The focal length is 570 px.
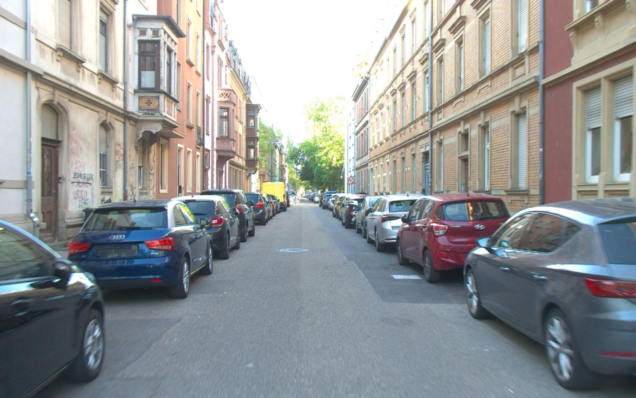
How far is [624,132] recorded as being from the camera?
36.6 ft

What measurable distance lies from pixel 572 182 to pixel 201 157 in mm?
25146

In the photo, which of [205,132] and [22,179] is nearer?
[22,179]

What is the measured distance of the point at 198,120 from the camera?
111ft

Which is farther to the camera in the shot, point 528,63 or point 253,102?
point 253,102

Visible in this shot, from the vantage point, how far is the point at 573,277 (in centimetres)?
455

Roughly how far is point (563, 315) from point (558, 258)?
48 centimetres

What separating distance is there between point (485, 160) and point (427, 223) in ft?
31.7

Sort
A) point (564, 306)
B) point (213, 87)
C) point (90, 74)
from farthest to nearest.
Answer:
1. point (213, 87)
2. point (90, 74)
3. point (564, 306)

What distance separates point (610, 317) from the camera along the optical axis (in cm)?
417

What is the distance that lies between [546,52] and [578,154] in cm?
298

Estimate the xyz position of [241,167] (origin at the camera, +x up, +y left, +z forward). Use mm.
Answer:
(2948, 7676, 56896)

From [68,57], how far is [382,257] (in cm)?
942

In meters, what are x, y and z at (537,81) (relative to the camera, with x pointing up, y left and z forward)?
(2.82, -5.50, 14.27)

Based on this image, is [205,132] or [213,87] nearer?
[205,132]

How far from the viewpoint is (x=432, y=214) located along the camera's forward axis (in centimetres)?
1030

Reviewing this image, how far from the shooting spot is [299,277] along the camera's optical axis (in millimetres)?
10032

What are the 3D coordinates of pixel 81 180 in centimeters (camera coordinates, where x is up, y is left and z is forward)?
(47, 650, 1569)

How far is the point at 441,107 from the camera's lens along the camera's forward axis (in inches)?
961

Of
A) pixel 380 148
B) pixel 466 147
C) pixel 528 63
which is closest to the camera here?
pixel 528 63

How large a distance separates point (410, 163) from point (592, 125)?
1924cm

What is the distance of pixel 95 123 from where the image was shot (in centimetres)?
1670

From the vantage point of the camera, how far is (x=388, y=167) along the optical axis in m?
40.2
